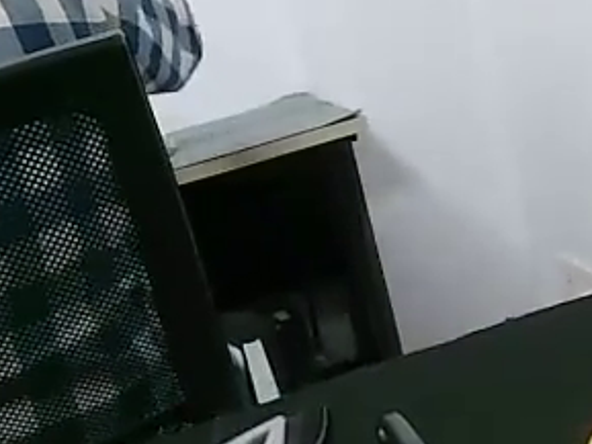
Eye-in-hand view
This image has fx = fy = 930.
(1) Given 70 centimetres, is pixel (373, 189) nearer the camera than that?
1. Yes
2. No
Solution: 2
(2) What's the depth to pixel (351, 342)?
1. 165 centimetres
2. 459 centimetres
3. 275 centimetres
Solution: 1
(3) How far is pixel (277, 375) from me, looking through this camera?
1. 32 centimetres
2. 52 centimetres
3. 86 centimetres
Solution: 3
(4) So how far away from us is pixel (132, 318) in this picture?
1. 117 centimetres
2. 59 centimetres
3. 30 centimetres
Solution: 2
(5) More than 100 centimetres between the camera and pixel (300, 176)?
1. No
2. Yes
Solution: 2
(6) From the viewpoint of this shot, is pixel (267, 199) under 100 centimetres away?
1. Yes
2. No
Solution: 2
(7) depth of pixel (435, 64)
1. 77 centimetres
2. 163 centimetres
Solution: 2
